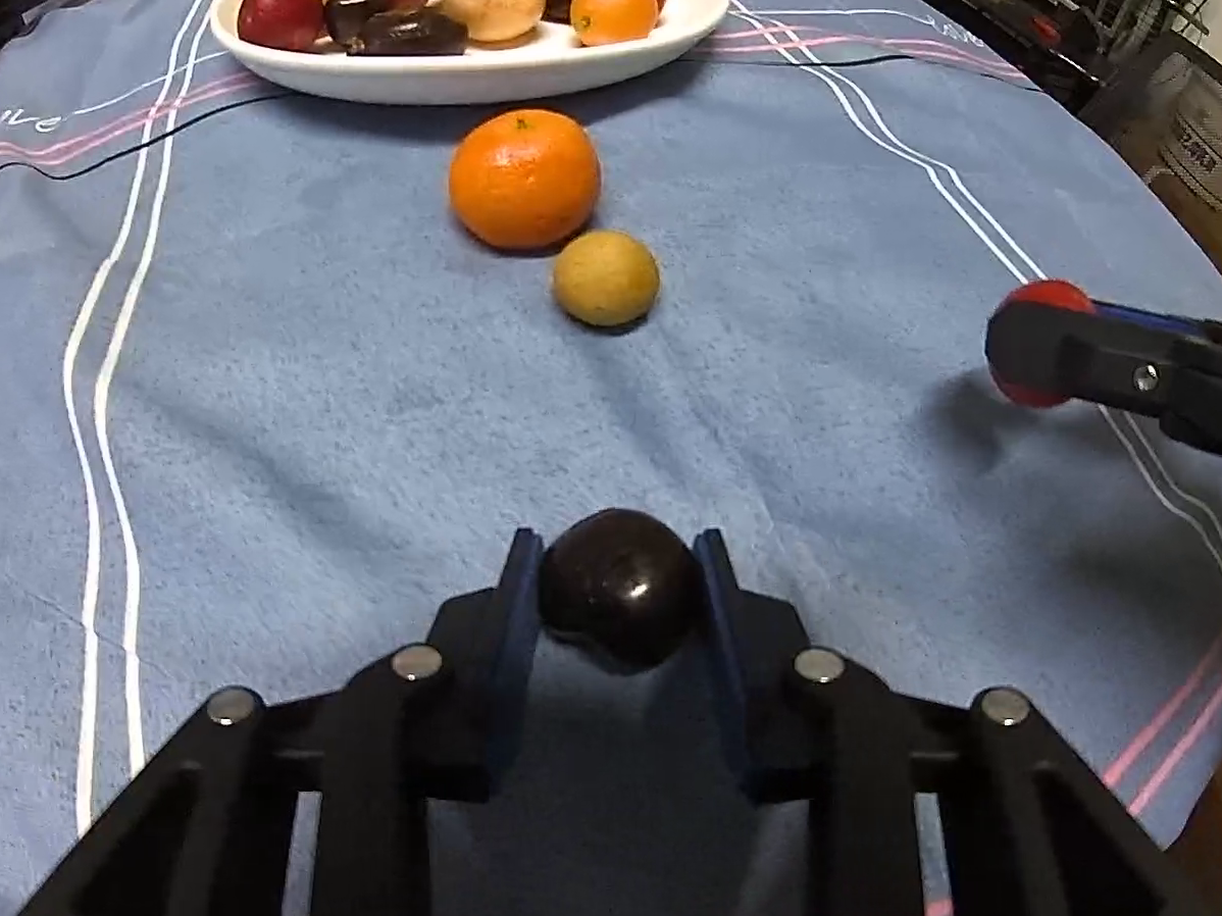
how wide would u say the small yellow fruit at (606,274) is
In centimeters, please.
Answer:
About 2.8cm.
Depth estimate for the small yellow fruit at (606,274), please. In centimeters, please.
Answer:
It's about 15.4cm away.
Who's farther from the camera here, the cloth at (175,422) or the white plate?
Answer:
The white plate is the more distant one.
